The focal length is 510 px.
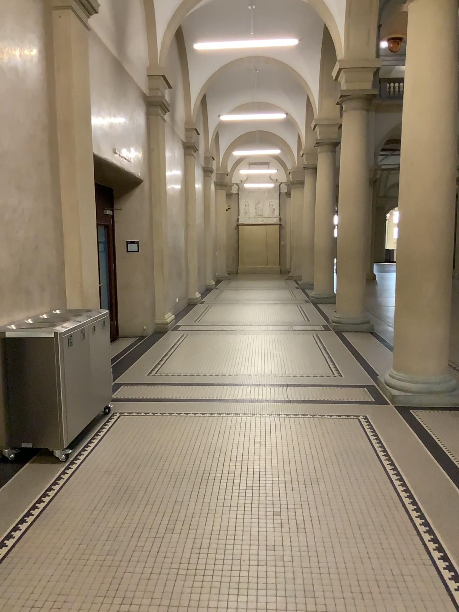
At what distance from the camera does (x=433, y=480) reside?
3.39m

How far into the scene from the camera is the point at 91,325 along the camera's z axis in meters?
4.47

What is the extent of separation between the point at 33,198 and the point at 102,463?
7.74 ft

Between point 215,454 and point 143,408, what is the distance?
1.30 meters

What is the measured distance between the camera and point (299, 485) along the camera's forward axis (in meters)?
3.37

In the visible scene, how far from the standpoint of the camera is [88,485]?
3.41 m

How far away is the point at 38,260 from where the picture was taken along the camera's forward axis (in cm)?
459

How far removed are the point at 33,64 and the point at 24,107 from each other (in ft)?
1.44

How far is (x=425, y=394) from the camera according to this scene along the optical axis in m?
4.86

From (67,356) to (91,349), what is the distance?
65cm

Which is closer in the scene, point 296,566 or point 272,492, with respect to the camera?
point 296,566

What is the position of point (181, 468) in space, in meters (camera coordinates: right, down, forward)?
(-0.34, 1.21, 3.64)

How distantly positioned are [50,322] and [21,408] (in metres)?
0.75

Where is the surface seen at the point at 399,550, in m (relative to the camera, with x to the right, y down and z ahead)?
(0.89, 1.31, 2.66)

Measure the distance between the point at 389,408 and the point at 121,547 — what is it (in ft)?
9.73

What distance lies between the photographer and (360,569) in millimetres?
2520

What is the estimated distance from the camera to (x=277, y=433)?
14.1 ft

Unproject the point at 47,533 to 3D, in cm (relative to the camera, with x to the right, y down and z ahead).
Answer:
(-102, 131, 286)

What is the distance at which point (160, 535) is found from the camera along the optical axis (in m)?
2.82
